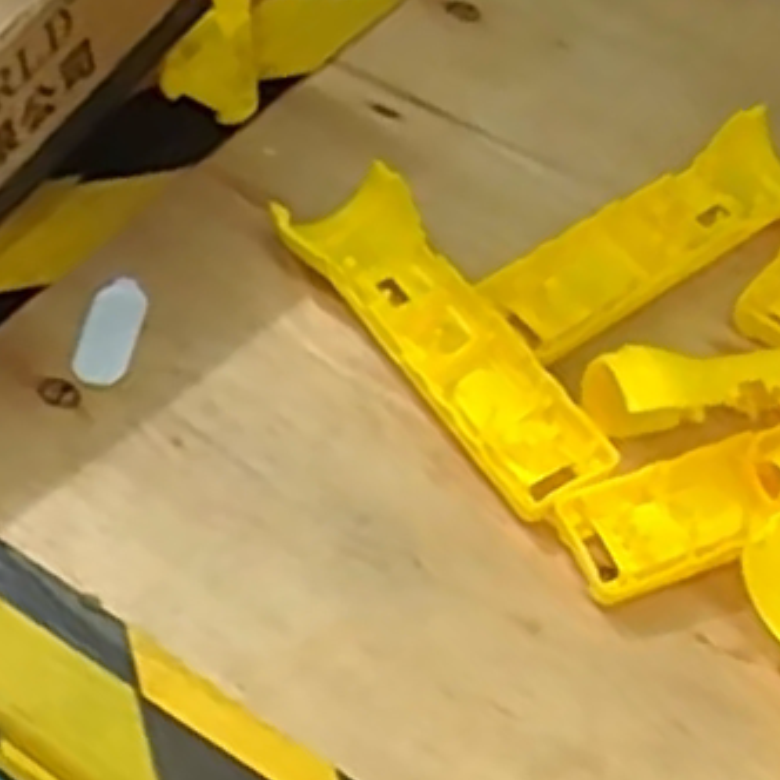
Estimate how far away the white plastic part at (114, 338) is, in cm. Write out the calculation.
Opposite edges: (127, 276), (91, 386)
Physical size ~ 4.3 cm
Size in pixels = sqrt((127 - 91)**2 + (386 - 276)**2) = 116 px
Focal length ~ 1390 px
Depth = focal length * physical size / size in pixels = 1390 * 4.3 / 116 = 51.5 cm
